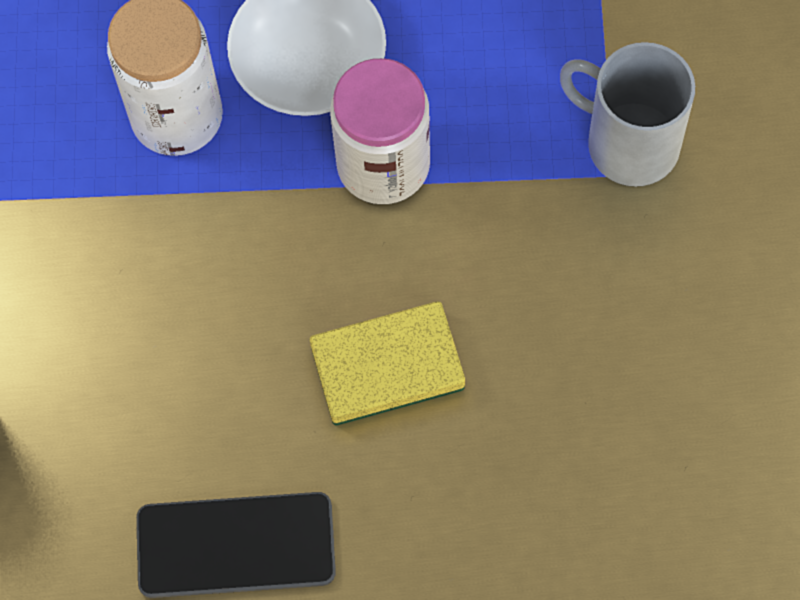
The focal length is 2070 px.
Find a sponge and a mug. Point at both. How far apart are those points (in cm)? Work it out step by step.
Sponge: at (387, 363), depth ≈ 169.6 cm
Mug: at (638, 100), depth ≈ 178.9 cm
Offset in the image plane ≈ 31.2 cm
Depth offset = 178.9 - 169.6 = 9.3 cm
Straight-line distance = √(offset in the image plane² + depth offset²) = √(31.2² + 9.3²) = 32.6 cm
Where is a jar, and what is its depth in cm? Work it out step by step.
Pixel: (165, 75)
Edge pixels: (118, 87), (211, 63)
Apparent size = √((211 - 118)² + (87 - 63)²) = 96 px
Actual size ≈ 7.8 cm
Depth = focal length · actual size / apparent size = 2070 · 7.8 / 96 = 168.2 cm
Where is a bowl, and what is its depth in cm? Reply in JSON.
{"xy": [301, 49], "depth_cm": 182.0}
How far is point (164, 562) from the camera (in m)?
1.66
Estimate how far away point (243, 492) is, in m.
1.69
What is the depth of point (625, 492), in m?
1.68
